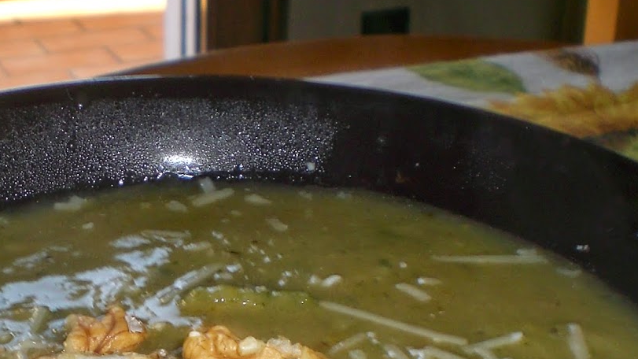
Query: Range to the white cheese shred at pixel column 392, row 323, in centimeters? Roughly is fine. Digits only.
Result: 34
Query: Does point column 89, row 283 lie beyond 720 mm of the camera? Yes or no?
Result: no
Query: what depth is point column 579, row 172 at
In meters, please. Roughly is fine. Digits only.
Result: 0.35
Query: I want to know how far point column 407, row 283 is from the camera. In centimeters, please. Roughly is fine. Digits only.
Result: 36
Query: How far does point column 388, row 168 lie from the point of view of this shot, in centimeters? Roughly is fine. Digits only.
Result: 39
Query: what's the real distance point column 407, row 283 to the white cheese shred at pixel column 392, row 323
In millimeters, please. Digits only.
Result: 18
